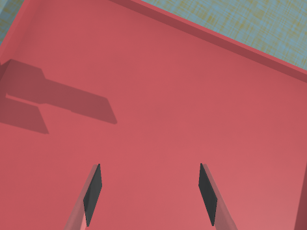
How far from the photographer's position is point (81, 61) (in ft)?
0.561

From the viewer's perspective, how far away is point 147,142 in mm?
172

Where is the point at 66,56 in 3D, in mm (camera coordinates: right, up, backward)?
(-74, 50, -169)

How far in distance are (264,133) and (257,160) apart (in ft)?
0.091

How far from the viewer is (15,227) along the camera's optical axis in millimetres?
148

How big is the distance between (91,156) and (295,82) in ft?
0.684

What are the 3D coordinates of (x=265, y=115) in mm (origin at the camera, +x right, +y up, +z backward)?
(108, 0, -194)

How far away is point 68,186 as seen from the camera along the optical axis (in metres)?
0.157

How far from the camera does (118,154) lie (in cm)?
16.7

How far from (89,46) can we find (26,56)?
0.172 ft

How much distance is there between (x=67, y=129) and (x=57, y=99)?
2.6cm

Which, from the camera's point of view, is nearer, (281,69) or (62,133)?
(62,133)

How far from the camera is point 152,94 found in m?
0.178

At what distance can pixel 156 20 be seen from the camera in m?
0.187

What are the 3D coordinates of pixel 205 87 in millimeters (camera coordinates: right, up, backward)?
(49, 26, -187)

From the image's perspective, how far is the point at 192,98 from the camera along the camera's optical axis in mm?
184

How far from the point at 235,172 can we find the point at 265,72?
10.3cm

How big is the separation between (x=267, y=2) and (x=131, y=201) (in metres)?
0.242

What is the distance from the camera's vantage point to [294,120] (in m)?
0.198
